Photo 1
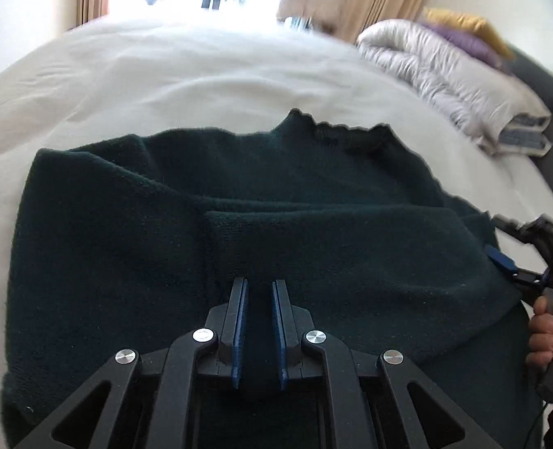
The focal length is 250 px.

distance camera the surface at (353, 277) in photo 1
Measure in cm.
about 14.9cm
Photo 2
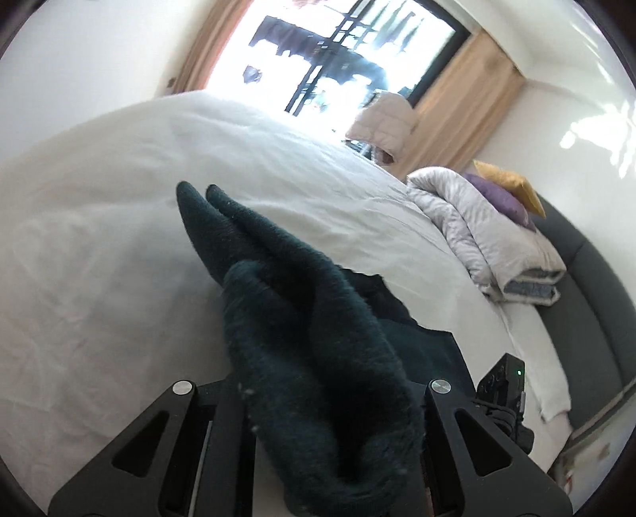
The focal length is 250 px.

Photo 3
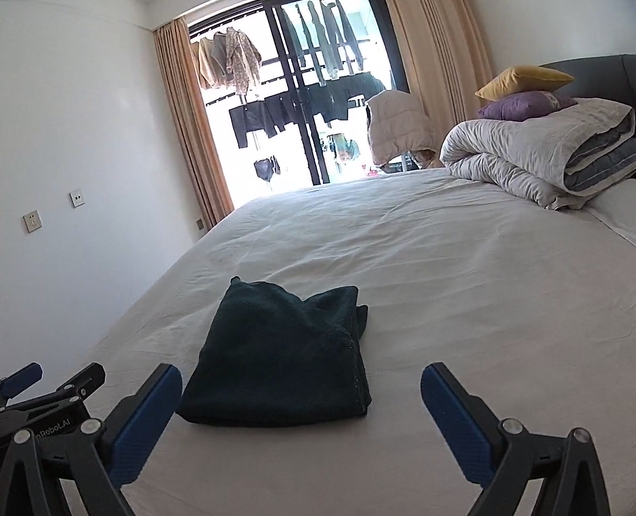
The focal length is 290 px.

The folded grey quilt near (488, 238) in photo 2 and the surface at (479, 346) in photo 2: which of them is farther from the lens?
the folded grey quilt near (488, 238) in photo 2
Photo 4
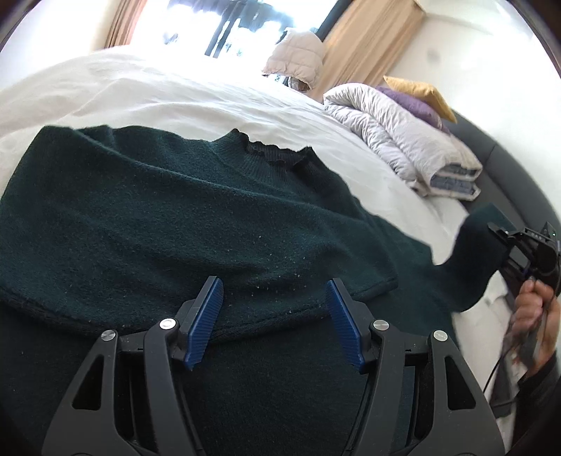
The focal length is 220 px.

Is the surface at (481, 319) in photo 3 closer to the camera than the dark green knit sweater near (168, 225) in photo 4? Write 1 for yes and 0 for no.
0
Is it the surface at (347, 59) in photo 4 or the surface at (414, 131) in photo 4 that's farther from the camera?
the surface at (347, 59) in photo 4
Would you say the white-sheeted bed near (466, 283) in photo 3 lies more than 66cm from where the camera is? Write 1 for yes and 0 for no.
0
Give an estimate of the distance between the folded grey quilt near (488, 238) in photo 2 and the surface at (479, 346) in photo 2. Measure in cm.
about 60.2cm
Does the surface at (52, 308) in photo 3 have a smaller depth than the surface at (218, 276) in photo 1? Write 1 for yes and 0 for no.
0
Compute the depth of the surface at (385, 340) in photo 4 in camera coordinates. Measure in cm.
about 6.3cm
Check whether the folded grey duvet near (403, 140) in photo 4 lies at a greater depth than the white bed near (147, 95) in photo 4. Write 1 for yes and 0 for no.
1
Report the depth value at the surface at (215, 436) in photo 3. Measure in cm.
about 31.0cm
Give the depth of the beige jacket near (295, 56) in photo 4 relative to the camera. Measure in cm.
about 162.2cm
